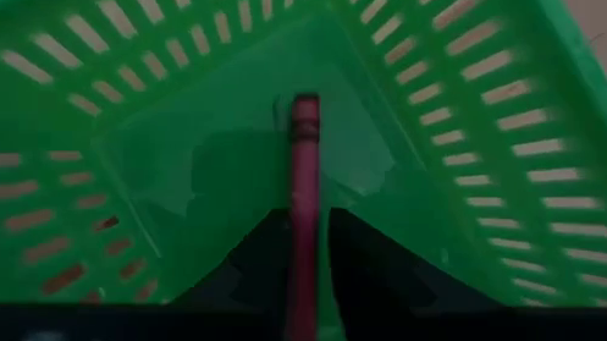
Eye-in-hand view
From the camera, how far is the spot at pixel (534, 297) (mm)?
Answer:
The camera is 127 millimetres from the spot at pixel (534, 297).
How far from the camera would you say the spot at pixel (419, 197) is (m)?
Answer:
Its depth is about 0.132 metres.
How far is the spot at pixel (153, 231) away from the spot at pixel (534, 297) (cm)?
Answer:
My estimate is 11.9 centimetres.
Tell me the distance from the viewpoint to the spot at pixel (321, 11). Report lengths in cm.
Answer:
I'd say 12.6 centimetres.
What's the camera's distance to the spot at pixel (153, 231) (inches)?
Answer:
It's about 4.7 inches away.
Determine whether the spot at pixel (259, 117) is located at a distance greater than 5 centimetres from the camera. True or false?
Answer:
true
